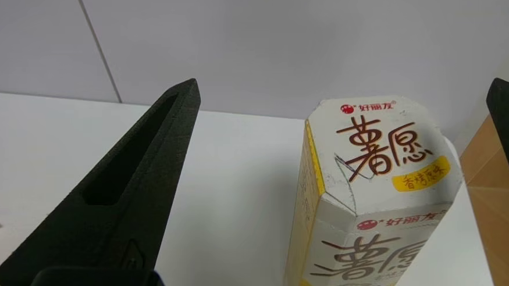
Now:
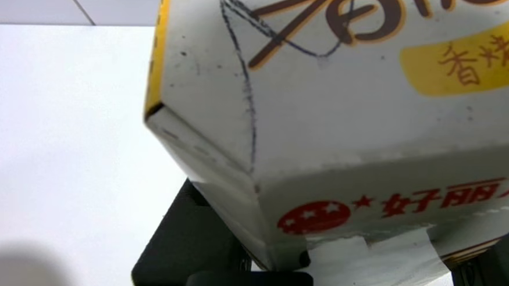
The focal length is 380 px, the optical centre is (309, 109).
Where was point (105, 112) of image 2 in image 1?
hidden
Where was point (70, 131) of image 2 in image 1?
hidden
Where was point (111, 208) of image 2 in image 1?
hidden
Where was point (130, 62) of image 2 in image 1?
hidden
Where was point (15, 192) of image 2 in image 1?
hidden
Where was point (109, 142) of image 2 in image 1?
hidden
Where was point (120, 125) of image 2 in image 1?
hidden
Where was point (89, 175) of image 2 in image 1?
hidden
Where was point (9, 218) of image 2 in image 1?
hidden
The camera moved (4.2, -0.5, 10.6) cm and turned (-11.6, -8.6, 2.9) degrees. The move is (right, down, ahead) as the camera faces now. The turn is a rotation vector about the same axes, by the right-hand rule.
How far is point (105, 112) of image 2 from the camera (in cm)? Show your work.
In image 1: hidden, so can't triangulate
Depth by eye: about 31.0 cm
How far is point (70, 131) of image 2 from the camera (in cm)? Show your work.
In image 1: hidden, so can't triangulate
Depth by eye: about 30.1 cm
